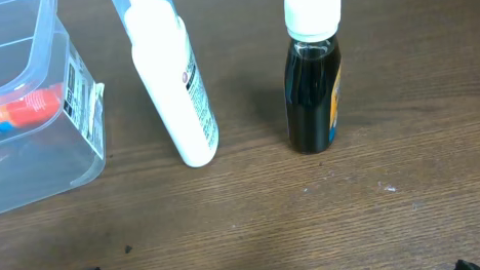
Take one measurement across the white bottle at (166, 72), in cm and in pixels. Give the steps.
Actual size: about 3.4 cm
Opposite edges: (143, 80), (195, 63)
Size in pixels = sqrt((195 - 143)^2 + (80 - 63)^2) = 55 px
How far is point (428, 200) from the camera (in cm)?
21.8
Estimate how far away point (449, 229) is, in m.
0.204
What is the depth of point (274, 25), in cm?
35.8
